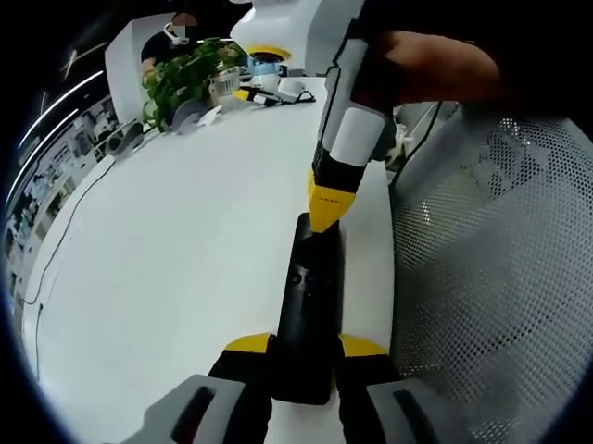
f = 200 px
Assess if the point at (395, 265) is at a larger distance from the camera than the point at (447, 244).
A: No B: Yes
B
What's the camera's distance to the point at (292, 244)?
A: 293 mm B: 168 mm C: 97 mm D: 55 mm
B
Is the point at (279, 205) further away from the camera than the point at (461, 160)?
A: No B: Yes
B
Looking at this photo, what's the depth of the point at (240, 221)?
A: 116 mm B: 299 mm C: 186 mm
C
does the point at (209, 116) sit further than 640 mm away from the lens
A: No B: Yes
A
